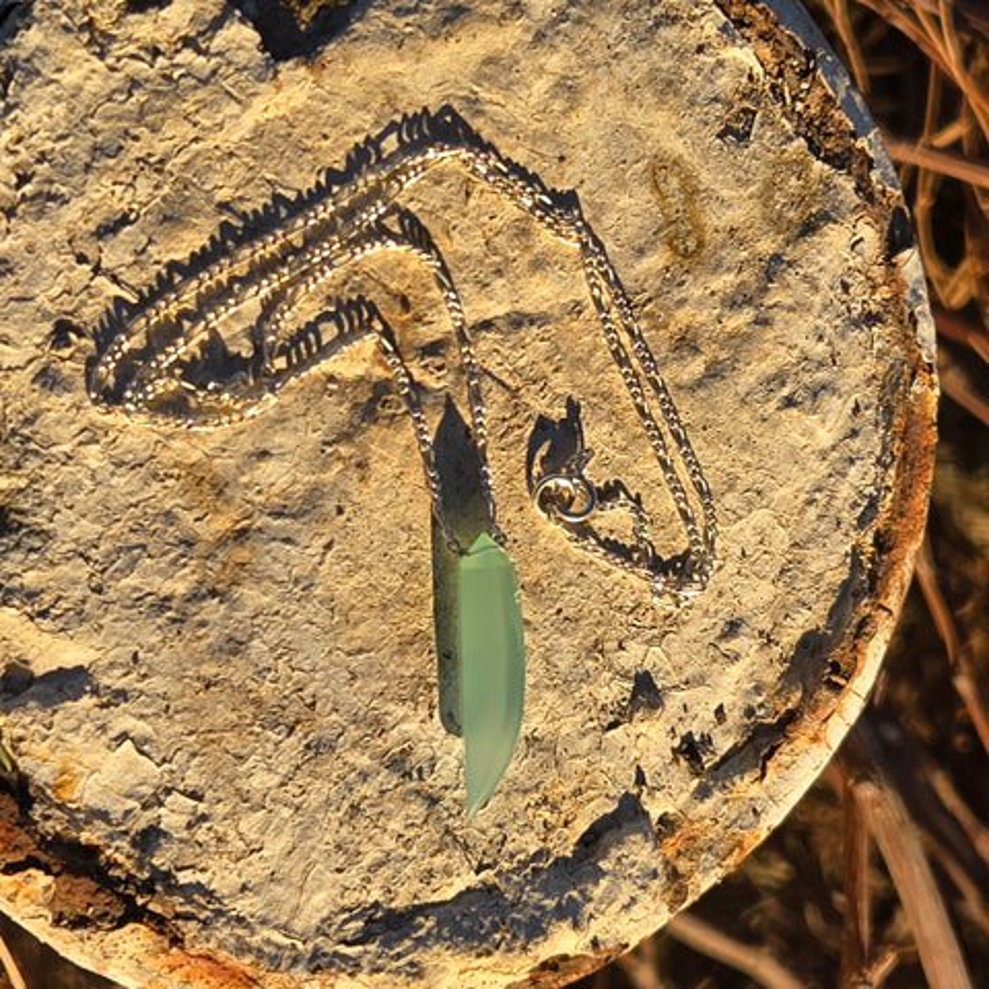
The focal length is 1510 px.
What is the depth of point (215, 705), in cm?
19.8
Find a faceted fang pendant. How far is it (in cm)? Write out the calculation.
Location: (489, 666)
Opposite edges: (483, 806), (489, 536)
Span in the image = sqrt((489 - 483)**2 + (806 - 536)**2) = 270 px
Actual span ~ 3.6 cm
Distance = focal length * actual span / span in the image = 1510 * 3.6 / 270 = 20.1 cm
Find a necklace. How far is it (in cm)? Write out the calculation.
Location: (281, 349)
Opposite edges: (256, 237), (683, 602)
Span in the image = sqrt((683 - 256)**2 + (602 - 237)**2) = 562 px
Actual span ~ 7.4 cm
Distance = focal length * actual span / span in the image = 1510 * 7.4 / 562 = 19.9 cm
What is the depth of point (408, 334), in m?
0.20
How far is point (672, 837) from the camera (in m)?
0.21
